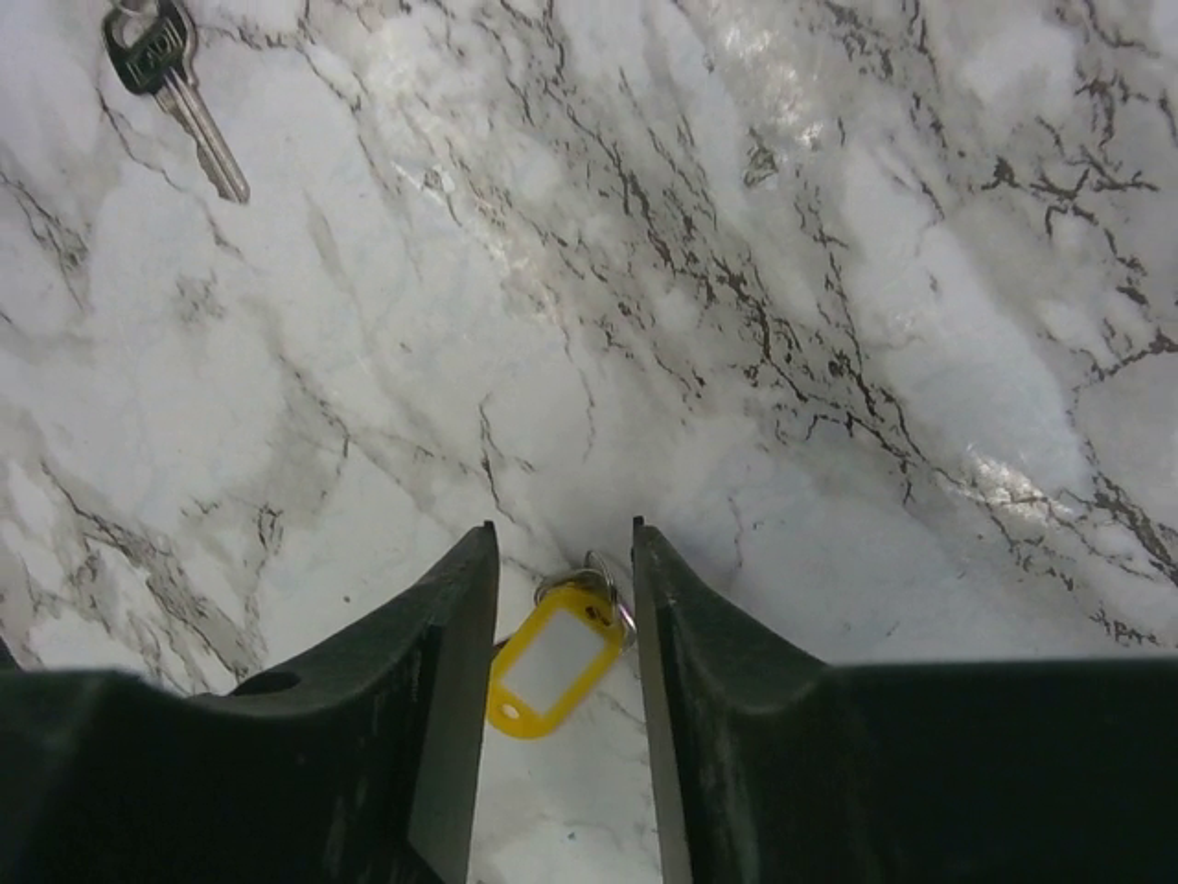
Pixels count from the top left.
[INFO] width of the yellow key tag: 0.9 inches
